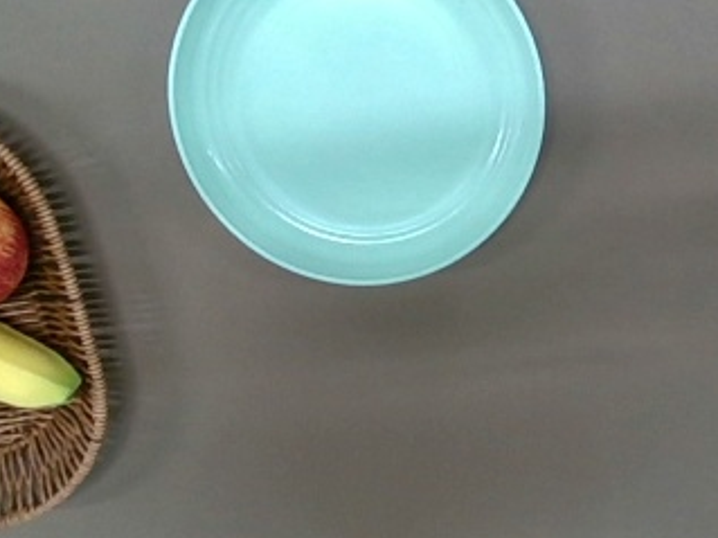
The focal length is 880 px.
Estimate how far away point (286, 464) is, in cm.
55.8
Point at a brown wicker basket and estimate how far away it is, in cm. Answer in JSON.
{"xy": [19, 462], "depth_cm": 54.5}
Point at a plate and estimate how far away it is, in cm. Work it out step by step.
Location: (354, 79)
Opposite edges: (169, 97), (543, 97)
Apparent span = 543 − 169 = 374 px
True span ≈ 19.7 cm
Depth = focal length × true span ÷ apparent span = 880 × 19.7 ÷ 374 = 46.4 cm
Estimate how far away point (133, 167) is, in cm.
49.5
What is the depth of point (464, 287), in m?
0.52
